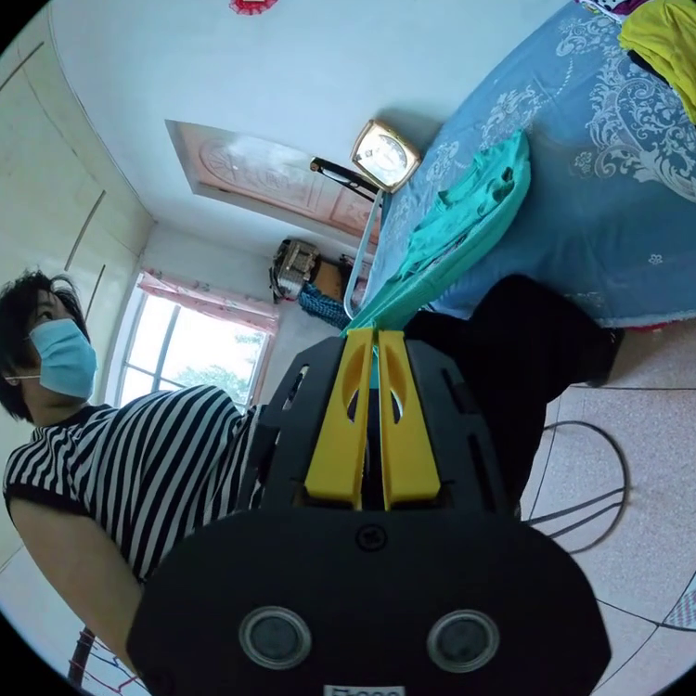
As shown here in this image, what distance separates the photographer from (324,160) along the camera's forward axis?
1.554 m

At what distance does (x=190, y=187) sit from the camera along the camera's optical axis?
2130mm

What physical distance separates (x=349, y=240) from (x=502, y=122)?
87.79 inches

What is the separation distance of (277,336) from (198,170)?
2263mm

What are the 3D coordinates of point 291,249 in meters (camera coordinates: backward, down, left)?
(-2.754, -1.093, 0.643)

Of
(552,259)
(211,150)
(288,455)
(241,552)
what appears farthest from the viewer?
(211,150)

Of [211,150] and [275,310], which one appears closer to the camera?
[211,150]

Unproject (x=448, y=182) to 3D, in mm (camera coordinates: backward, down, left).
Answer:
(-842, -650, -385)

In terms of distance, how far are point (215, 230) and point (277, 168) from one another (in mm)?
1648

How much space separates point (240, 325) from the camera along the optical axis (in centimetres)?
334.4

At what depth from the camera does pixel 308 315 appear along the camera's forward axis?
142.42 inches

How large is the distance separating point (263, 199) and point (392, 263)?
6.364ft

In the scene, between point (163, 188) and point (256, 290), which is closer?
point (163, 188)

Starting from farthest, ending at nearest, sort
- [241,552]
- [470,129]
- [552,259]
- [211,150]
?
[211,150]
[470,129]
[552,259]
[241,552]

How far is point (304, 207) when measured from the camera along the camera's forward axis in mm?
2345

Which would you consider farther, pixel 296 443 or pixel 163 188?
pixel 163 188

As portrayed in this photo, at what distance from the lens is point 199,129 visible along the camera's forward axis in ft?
4.642

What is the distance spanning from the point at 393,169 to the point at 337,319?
2257 mm

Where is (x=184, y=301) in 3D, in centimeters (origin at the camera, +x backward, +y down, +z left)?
(-314.2, -60.6, 224.6)

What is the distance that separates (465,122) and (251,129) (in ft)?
4.585

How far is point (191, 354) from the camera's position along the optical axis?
3433 mm

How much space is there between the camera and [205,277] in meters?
3.230

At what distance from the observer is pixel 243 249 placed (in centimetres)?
334.3
